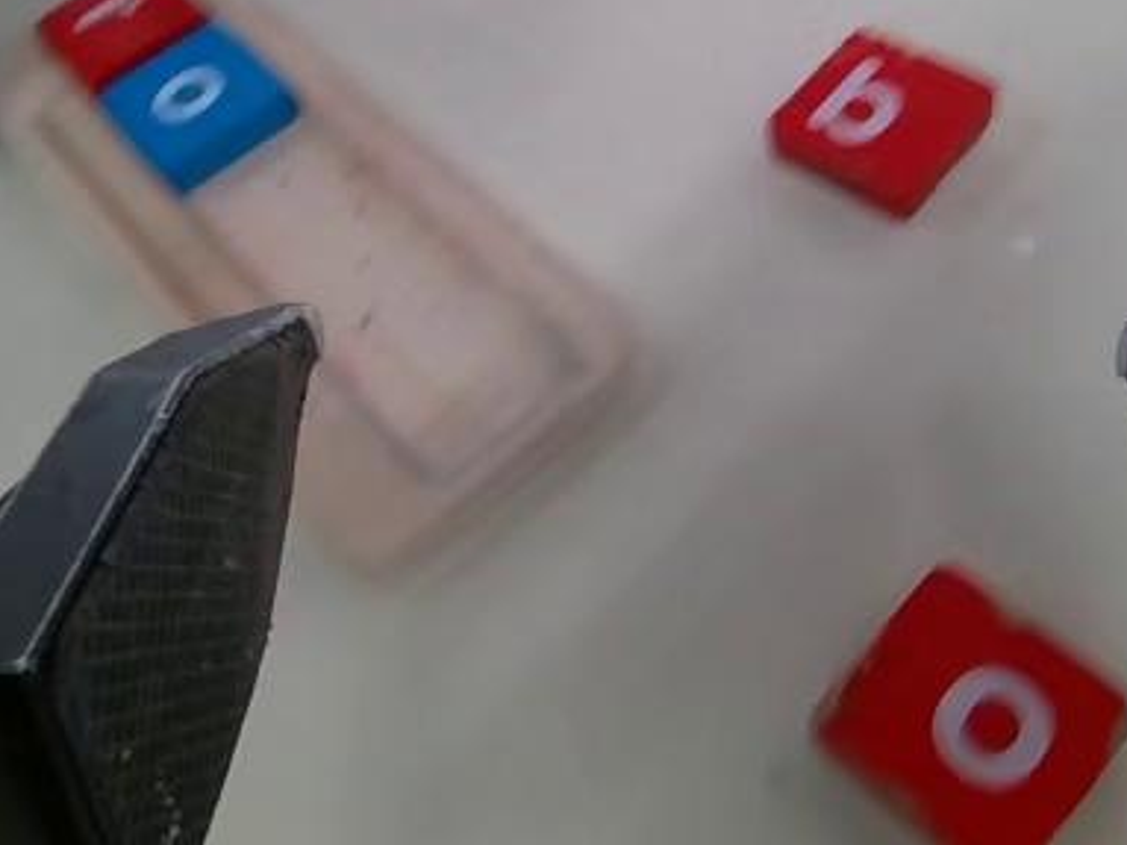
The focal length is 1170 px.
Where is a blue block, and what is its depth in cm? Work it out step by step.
Pixel: (201, 104)
Edges: (137, 147), (260, 65)
Span in pixels = √((260 - 137)² + (147 - 65)²) = 148 px
Real span ≈ 2.9 cm
Distance from the camera = focal length · real span / span in pixels = 1170 · 2.9 / 148 = 22.9 cm
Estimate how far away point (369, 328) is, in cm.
19.9
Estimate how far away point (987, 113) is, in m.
0.198
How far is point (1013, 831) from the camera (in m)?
0.127
